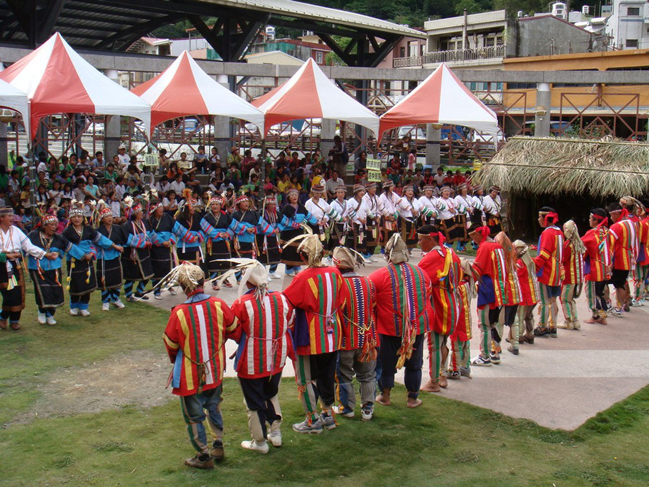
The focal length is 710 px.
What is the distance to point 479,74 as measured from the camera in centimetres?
2075

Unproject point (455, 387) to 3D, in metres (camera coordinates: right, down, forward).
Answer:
(1.28, 1.40, 6.88)

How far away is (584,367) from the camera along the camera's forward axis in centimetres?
759

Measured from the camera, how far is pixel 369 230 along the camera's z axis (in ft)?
42.5

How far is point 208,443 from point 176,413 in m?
0.79

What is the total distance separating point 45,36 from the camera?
19500mm

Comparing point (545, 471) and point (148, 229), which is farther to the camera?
point (148, 229)

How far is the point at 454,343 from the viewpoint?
6984 mm

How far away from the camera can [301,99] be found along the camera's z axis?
49.5 feet

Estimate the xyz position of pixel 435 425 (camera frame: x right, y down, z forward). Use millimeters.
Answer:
(927, 1525, 5910)

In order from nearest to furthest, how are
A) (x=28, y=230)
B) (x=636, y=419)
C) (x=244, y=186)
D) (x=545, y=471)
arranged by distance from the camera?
(x=545, y=471) → (x=636, y=419) → (x=28, y=230) → (x=244, y=186)

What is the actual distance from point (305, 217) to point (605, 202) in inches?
249

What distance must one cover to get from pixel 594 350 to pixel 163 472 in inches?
213

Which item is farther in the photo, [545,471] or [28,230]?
[28,230]

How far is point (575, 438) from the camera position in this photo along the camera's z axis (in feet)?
18.9

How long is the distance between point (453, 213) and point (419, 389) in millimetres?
7693

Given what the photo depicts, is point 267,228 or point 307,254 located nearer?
point 307,254

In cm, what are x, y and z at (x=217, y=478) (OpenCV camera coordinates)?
(-74, 163, 488)

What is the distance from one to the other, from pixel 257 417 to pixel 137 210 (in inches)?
200

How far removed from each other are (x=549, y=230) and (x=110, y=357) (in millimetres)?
5226

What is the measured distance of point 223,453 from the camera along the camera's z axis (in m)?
5.14

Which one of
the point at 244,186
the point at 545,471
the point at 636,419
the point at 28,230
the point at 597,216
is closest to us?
the point at 545,471

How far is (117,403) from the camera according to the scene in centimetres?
628
